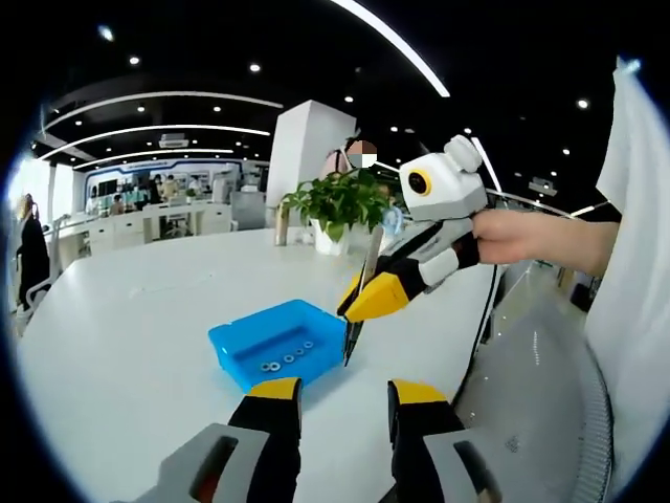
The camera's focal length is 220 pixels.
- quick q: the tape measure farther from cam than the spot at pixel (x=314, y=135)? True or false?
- I'd need a view that shows the tape measure, and this one doesn't.
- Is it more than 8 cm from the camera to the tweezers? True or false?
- true
